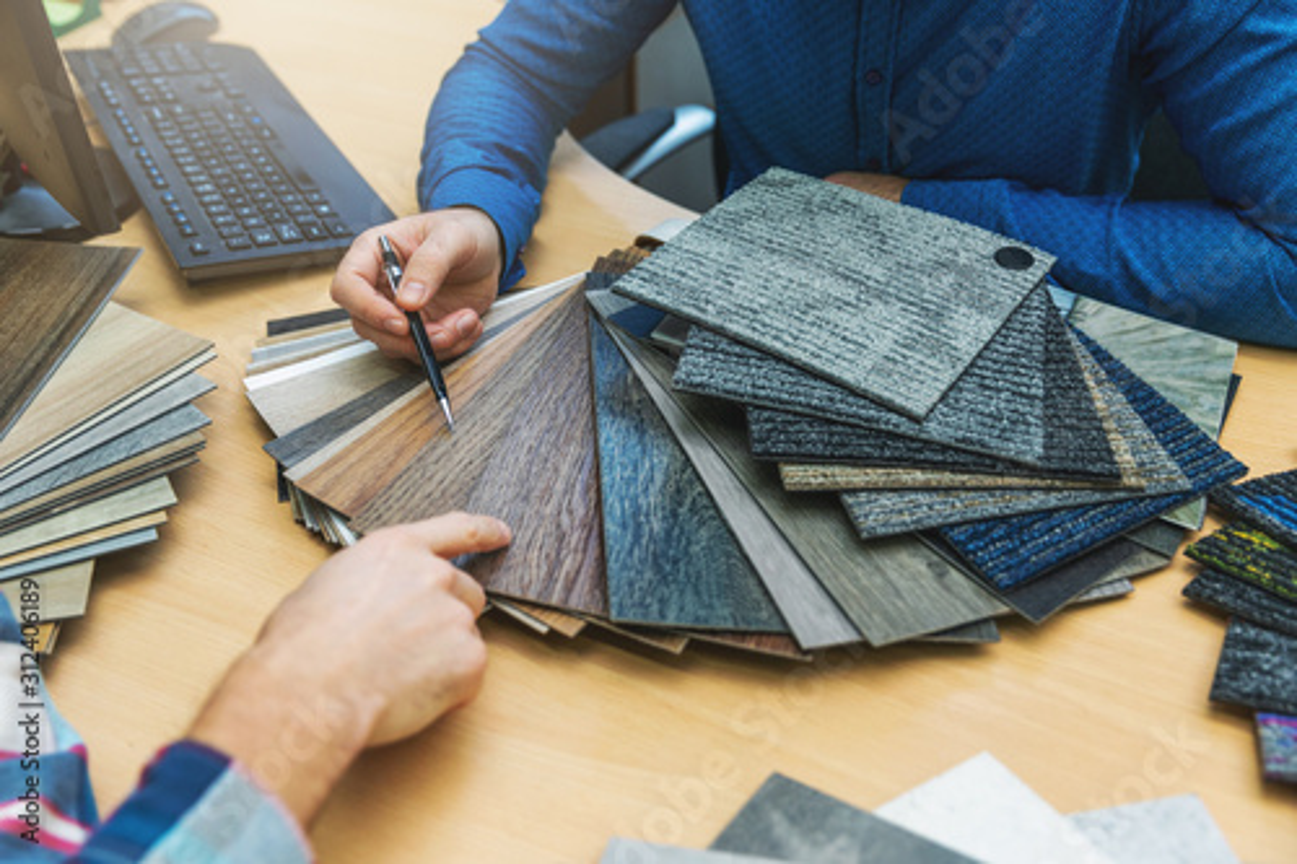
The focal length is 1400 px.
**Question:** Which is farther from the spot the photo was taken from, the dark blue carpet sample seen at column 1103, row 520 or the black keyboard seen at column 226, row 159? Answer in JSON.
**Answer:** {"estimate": "black keyboard"}

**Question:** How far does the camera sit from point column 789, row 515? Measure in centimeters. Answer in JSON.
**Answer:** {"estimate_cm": 67.0}

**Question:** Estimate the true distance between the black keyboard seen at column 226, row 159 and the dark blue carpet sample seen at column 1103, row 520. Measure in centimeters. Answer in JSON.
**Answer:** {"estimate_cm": 63.4}

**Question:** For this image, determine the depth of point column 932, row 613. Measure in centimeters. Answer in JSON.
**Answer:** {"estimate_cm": 63.5}

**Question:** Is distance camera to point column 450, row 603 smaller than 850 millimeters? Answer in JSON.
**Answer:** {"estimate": true}

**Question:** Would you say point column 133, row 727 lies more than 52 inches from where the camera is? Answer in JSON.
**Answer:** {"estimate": false}

